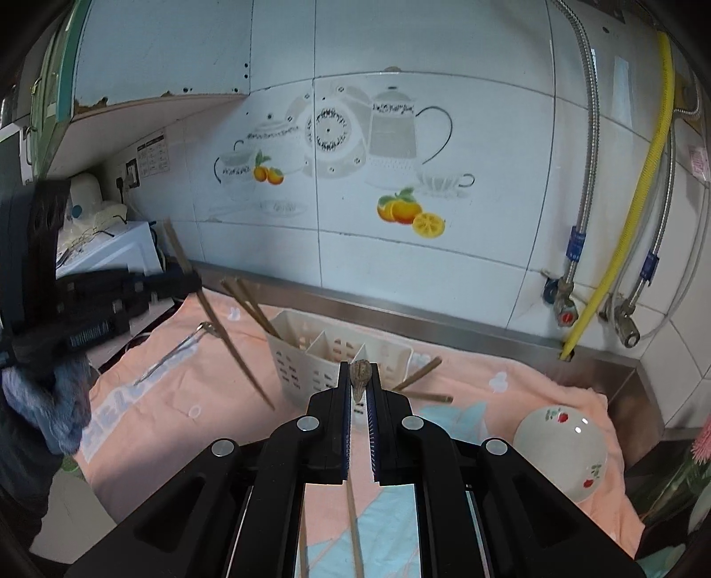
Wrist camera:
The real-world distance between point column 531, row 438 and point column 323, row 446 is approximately 0.417m.
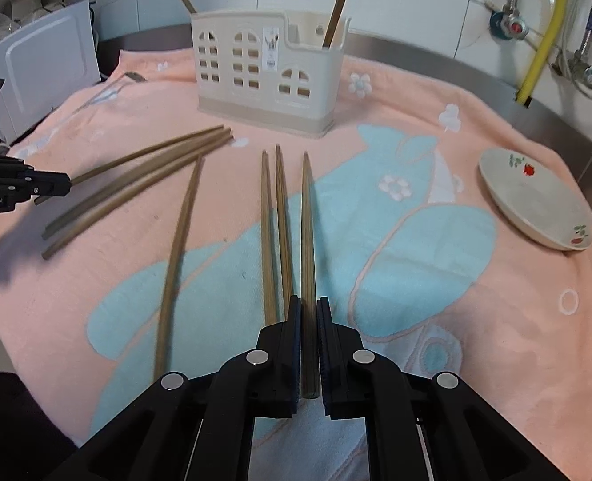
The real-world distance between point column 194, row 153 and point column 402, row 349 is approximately 0.264m.
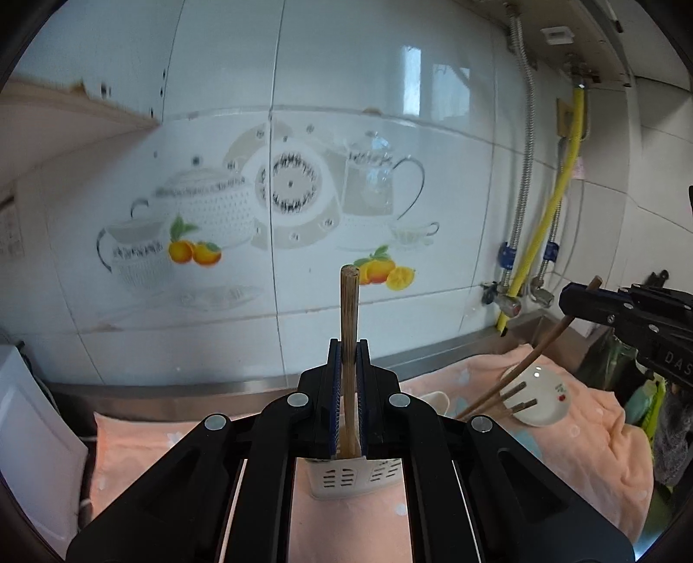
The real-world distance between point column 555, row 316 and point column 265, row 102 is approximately 0.755m.
